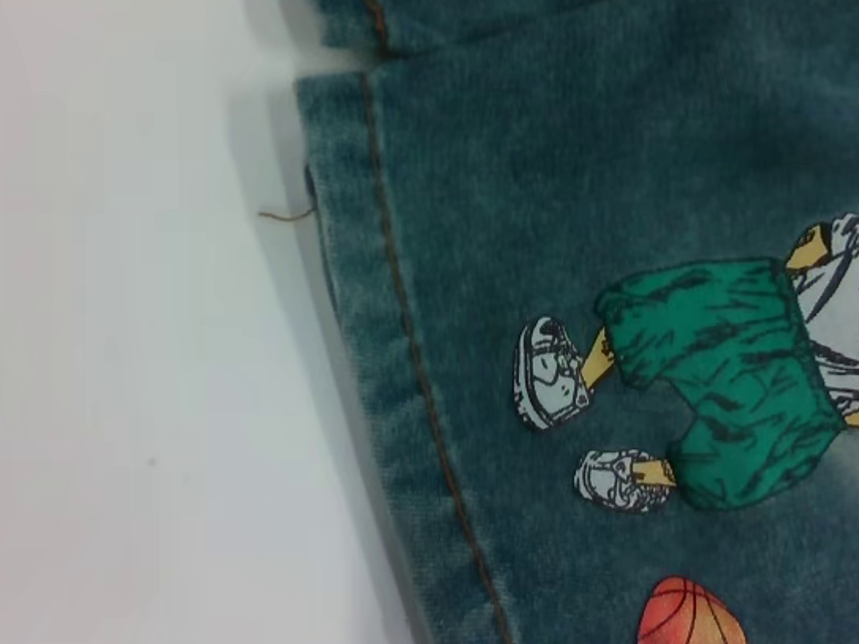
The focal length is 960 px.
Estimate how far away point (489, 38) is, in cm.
22.4
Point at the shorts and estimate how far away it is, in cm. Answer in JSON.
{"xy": [715, 329], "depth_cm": 23.8}
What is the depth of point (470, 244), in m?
0.22
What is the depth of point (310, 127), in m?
0.21
